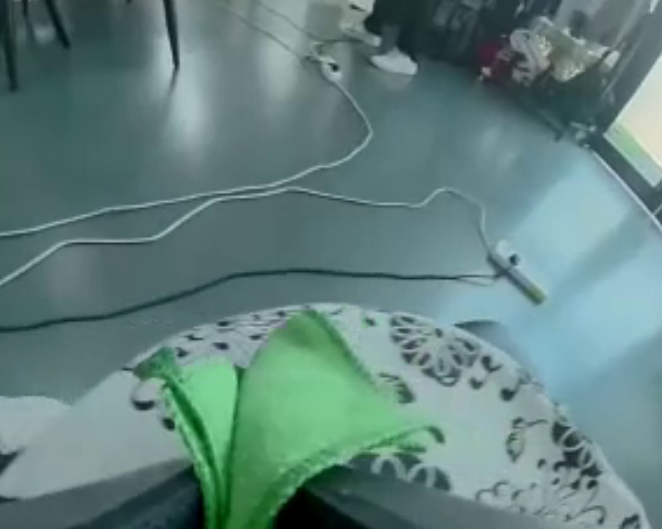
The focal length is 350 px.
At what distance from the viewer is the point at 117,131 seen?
0.880m

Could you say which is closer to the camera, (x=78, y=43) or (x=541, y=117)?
(x=78, y=43)

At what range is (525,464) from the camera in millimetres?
188

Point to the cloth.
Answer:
(299, 395)

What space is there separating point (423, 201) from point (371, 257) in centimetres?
35.3

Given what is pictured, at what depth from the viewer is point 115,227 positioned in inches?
26.67

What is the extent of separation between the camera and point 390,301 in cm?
81.8

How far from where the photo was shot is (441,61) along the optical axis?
243.5 cm

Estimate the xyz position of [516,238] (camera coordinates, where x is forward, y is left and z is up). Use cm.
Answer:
(119.2, -63.7, 9.0)

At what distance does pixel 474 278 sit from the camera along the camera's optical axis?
0.976 metres

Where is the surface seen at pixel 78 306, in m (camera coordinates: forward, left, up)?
(0.543, 0.468, -0.076)

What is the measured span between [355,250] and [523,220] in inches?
31.05

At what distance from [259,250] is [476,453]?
0.658 m

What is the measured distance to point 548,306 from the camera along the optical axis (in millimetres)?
1032

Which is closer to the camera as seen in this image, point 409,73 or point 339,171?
point 339,171

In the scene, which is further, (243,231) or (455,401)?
(243,231)

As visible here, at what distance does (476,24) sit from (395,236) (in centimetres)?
255.6

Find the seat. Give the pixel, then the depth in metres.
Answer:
[530, 418], 0.204 metres

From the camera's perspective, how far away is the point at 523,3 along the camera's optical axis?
2206 millimetres
